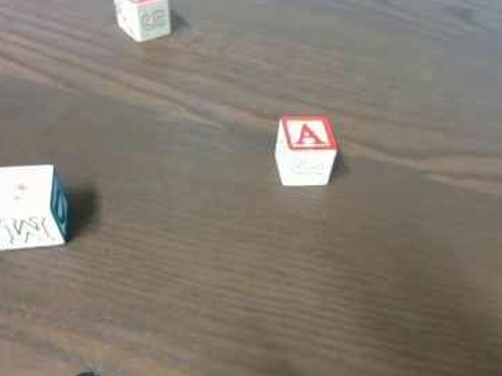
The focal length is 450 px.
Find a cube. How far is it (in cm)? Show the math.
Pixel: (136, 25)
Endpoints: (117, 19), (169, 19)
Apparent size = 169 - 117 = 52 px
Real size ≈ 3.9 cm
Distance = focal length · real size / apparent size = 450 · 3.9 / 52 = 33.8 cm
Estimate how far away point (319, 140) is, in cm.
26.1
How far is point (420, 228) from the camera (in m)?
0.278
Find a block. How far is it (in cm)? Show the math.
Pixel: (21, 212)
Endpoints: (19, 166), (24, 247)
Apparent size = √((24 - 19)² + (247 - 166)²) = 81 px
Real size ≈ 3.9 cm
Distance = focal length · real size / apparent size = 450 · 3.9 / 81 = 21.7 cm
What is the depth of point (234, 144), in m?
0.291
